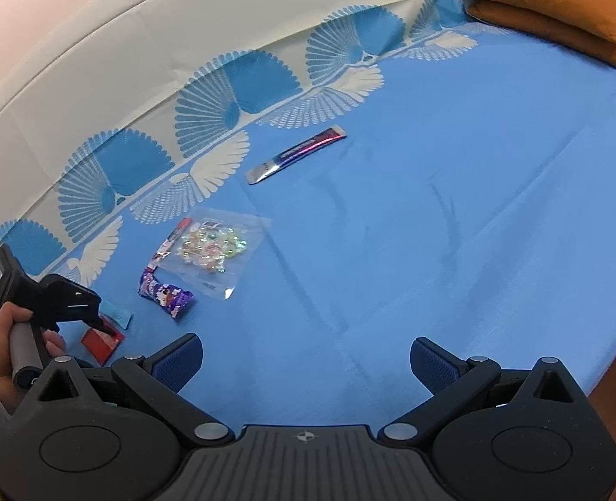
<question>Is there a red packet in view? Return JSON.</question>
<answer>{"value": true}</answer>
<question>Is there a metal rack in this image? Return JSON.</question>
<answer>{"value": false}</answer>
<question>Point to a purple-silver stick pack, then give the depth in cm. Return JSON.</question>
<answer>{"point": [297, 155], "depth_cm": 46.2}</answer>
